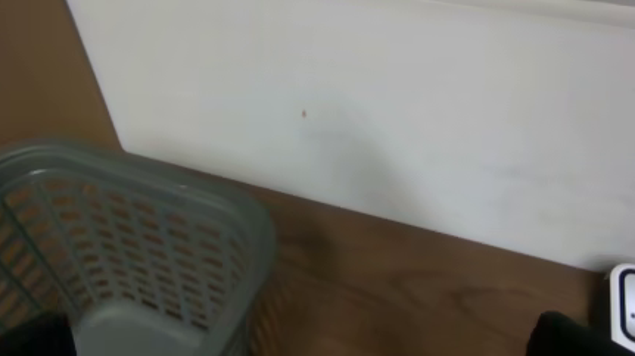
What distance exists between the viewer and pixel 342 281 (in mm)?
674

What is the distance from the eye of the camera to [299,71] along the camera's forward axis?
0.610 metres

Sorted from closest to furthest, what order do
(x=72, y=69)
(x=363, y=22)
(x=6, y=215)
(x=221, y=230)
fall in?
1. (x=221, y=230)
2. (x=6, y=215)
3. (x=363, y=22)
4. (x=72, y=69)

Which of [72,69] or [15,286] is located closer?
[15,286]

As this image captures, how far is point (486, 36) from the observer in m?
0.502

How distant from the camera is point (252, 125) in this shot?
0.707 m

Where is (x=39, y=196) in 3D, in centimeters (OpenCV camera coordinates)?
(-27.6, 1.8, 46.0)

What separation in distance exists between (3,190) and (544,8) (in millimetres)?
545

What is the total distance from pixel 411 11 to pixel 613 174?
306mm

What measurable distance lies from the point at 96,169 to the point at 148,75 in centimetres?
30.8

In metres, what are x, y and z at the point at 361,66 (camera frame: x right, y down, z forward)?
(0.052, -0.134, 0.576)

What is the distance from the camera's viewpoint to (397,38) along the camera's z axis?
536 millimetres

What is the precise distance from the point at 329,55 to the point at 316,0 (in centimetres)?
7.0

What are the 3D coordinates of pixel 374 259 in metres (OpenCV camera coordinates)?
(0.082, 0.118, 0.701)

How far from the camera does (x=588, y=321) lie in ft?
2.090

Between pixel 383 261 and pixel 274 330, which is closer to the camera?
pixel 274 330

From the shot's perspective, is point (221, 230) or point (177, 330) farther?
point (177, 330)

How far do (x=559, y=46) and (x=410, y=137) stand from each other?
204 mm

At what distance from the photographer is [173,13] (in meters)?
0.608

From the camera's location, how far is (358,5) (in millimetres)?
521

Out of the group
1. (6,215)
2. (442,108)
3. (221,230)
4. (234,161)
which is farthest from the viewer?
(234,161)

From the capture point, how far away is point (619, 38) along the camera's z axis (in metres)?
0.463

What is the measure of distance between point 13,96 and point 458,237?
64.9 cm
